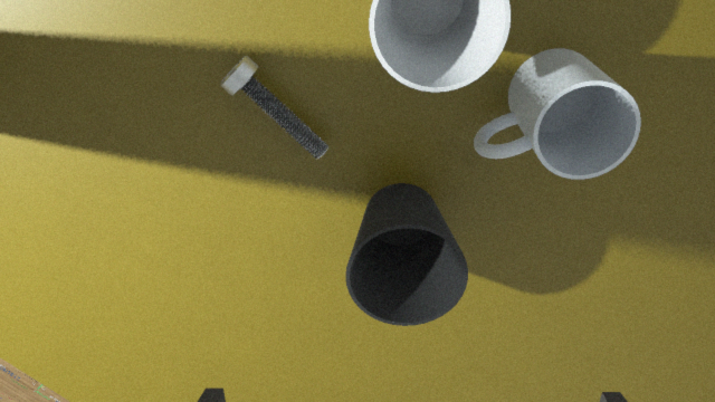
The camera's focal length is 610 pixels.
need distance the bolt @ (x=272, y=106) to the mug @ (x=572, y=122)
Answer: 238 millimetres.
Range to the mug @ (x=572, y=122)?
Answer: 483 millimetres.
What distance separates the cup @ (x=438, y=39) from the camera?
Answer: 442 millimetres.
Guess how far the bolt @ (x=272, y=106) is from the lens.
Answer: 466 millimetres.
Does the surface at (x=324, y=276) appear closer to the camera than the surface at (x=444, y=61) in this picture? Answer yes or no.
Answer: No.
